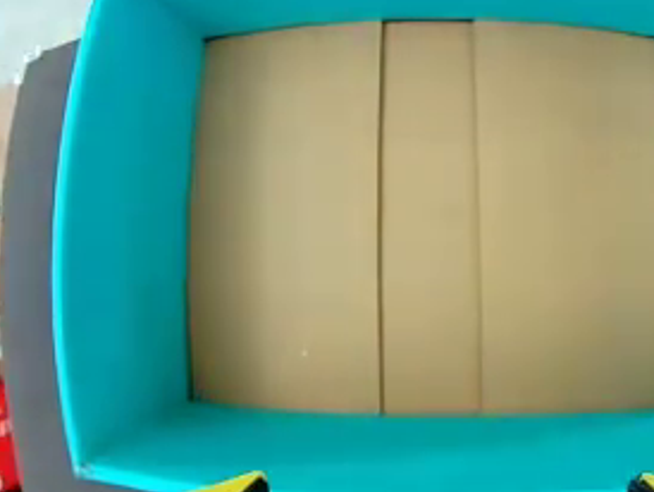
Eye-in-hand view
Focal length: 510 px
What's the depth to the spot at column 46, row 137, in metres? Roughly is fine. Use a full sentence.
The range from the camera to the spot at column 46, row 137 is 0.43 m.
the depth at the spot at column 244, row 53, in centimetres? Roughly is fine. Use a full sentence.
The z-distance from the camera to the spot at column 244, row 53 is 37 cm.
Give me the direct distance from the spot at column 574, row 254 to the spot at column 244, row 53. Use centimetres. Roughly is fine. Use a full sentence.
The 3D distance between the spot at column 574, row 254 and the spot at column 244, row 53 comes to 28 cm.
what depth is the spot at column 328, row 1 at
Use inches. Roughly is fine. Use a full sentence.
Measured from the camera, the spot at column 328, row 1 is 13 in away.
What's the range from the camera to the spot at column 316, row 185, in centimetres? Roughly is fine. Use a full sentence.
The z-distance from the camera to the spot at column 316, row 185 is 35 cm.
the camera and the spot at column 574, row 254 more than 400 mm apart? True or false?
False.
